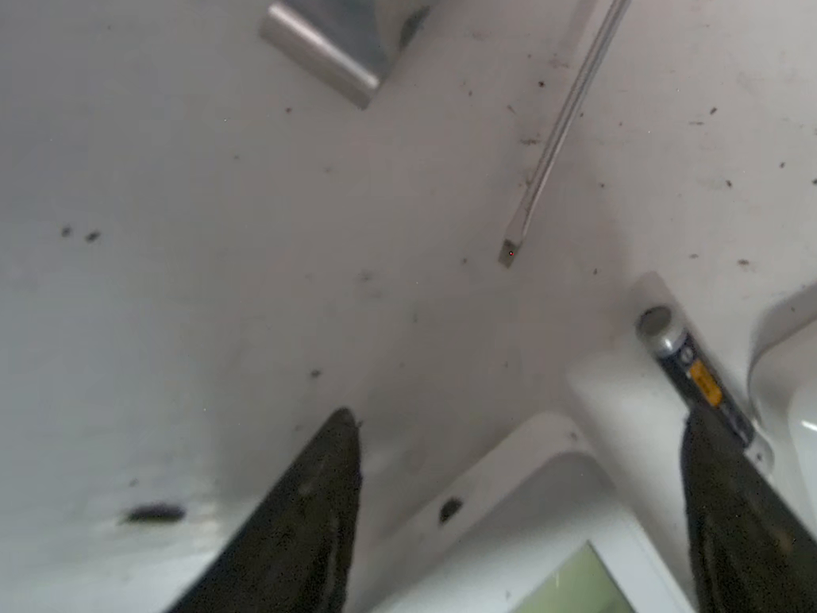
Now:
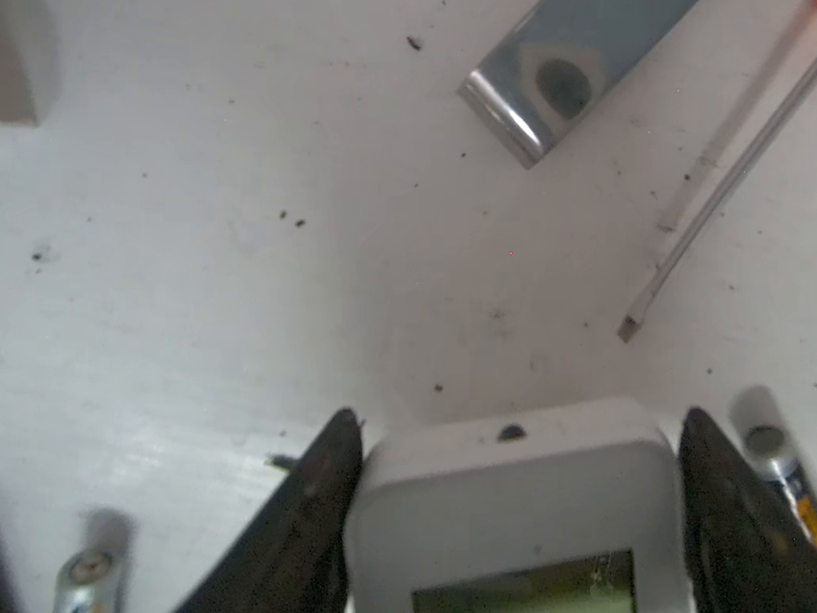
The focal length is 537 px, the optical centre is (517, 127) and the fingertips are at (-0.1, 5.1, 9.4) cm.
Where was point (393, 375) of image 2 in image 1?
[257, 375]
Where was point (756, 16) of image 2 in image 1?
out of view
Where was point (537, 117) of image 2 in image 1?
[362, 50]
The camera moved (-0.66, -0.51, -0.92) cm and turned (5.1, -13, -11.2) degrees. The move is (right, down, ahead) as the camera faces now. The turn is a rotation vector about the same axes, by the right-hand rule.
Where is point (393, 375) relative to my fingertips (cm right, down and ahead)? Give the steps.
In image 1: (257, 375)
Lens distortion: small
Corrected for the turn = (257, 375) rotated by (-5.1, 13, 11.2) degrees = (343, 368)
Disparity in x = 343 - 393 = -50 px
Pixels from centre = 343 - 517 = -174 px
Depth = (focal length * move right - pixels from centre * move ahead) / disparity = (537 * (-0.66) - (-174) * (-0.92)) / (-50) = (-354.42 - 160.08) / (-50) = -514.5 / (-50) = 10.3 cm
Right of the camera: about -2.4 cm
Down from the camera: about 4.5 cm
From the fingertips = (right, down, depth) - fingertips = (-2.4, 4.5, 10.3) - (-0.1, 5.1, 9.4) = (-2.3, -0.6, 0.9) cm
If I closed now, would that point be between the fingertips? maybe
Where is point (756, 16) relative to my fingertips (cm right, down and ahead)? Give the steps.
In image 1: out of view, so can't triangulate
Estimated depth: about 11.1 cm
Right of the camera = (x - centre x) * depth / focal length = (756 - 517) * 11.1 / 537 = 4.9 cm
Down from the camera = (y - centre y) * depth / focal length = (16 - 127) * 11.1 / 537 = -2.3 cm
From the fingertips = (right, down, depth) - fingertips = (4.9, -2.3, 11.1) - (-0.1, 5.1, 9.4) = (5.0, -7.4, 1.7) cm
If I closed now, would that point be between the fingertips? no
